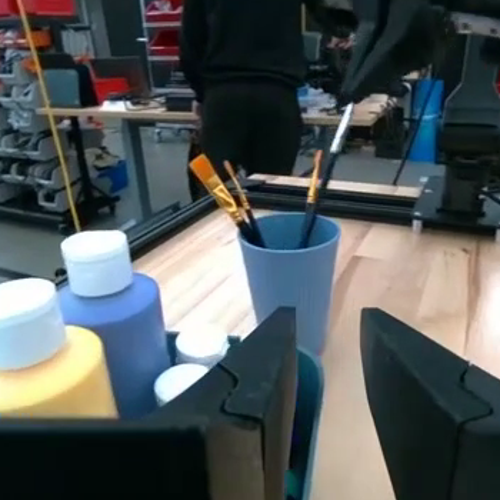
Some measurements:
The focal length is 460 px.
Which side of the cup would I tap, left or right as seen in the image, to move it closer to the blue bottle @ x=107, y=296? Answer: right
Wedging a spacer between the blue bottle @ x=107, y=296 and the cup, should it be placed just left or right of the cup in the image? Answer: left
If a photographer sorted just the cup and the blue bottle @ x=107, y=296 into near and far layers, would the blue bottle @ x=107, y=296 go in the foreground or the background? Answer: the foreground
